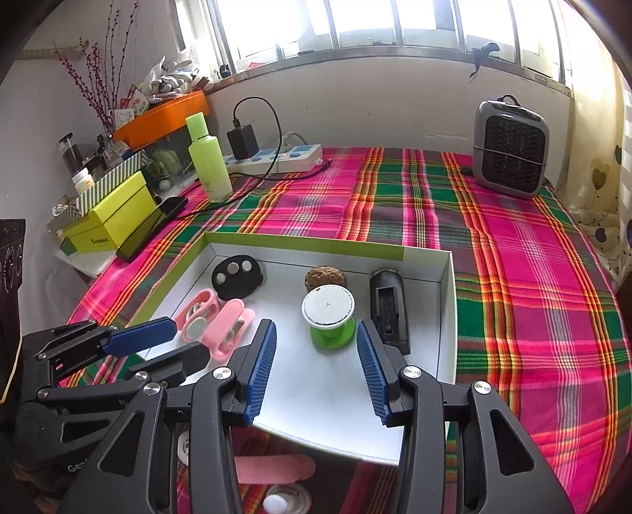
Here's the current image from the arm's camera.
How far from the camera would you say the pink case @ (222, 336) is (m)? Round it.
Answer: 0.16 meters
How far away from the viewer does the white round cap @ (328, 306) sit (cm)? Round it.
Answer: 15 centimeters
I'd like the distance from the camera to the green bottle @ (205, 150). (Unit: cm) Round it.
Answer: 32 centimeters
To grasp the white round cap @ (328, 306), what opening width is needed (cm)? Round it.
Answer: 3 centimeters
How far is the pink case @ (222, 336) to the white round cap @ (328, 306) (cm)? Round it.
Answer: 8 centimeters
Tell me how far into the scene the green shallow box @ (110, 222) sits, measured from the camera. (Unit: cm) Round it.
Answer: 33 centimeters
